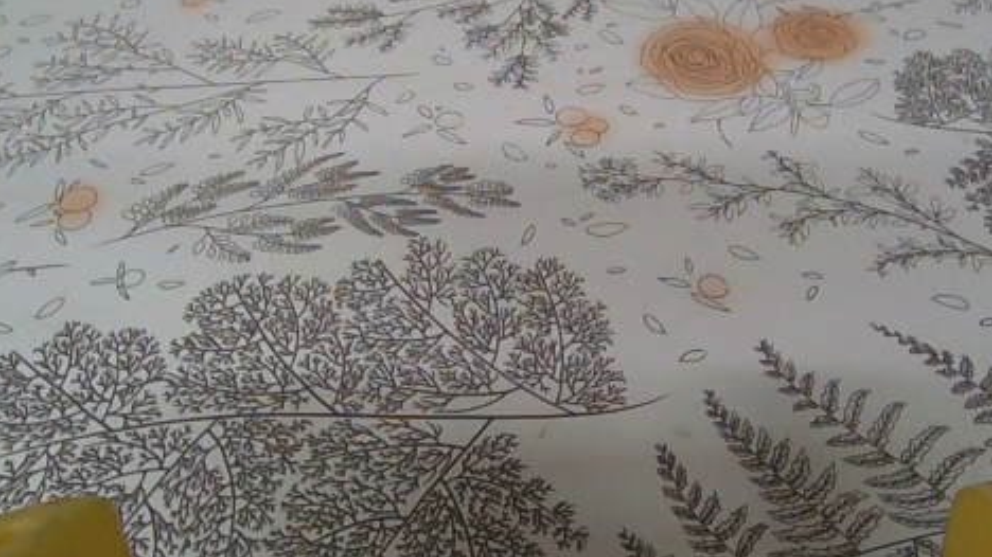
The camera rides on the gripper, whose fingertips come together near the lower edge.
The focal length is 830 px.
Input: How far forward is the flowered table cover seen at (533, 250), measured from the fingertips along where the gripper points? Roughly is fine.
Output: approximately 5 in
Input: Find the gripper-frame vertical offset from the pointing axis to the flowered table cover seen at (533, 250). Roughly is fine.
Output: 1 in down
